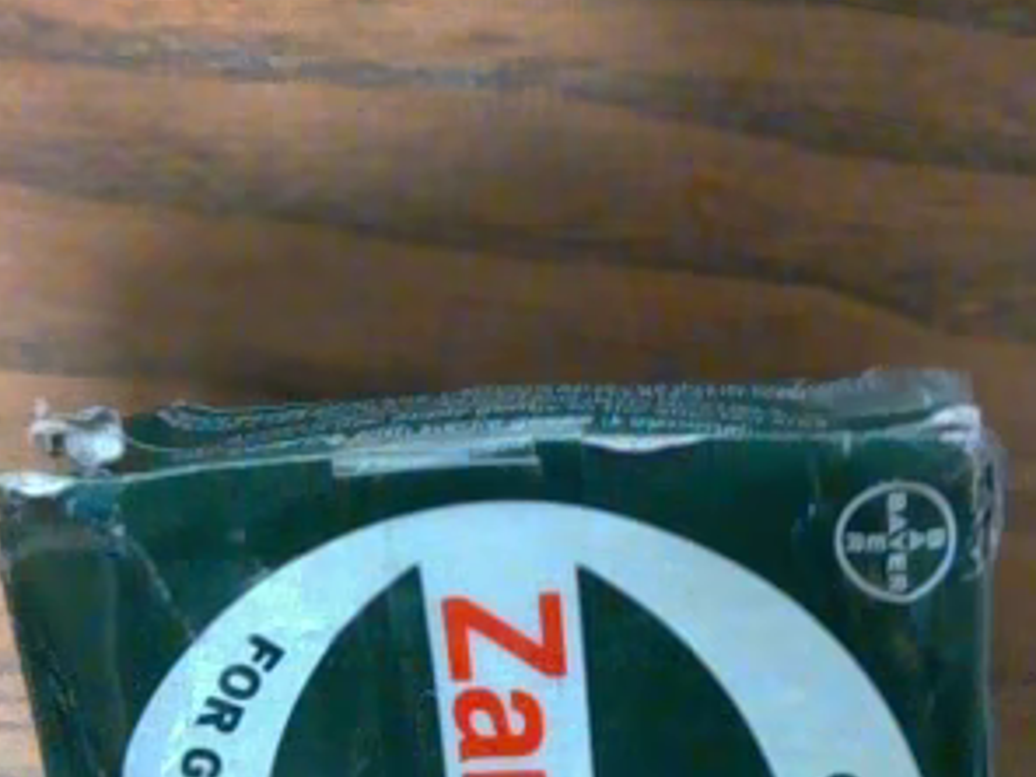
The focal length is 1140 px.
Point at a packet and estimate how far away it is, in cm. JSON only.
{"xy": [509, 659], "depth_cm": 6.8}
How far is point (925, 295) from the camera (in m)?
0.087
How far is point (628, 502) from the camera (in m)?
0.066
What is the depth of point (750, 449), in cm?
6.5
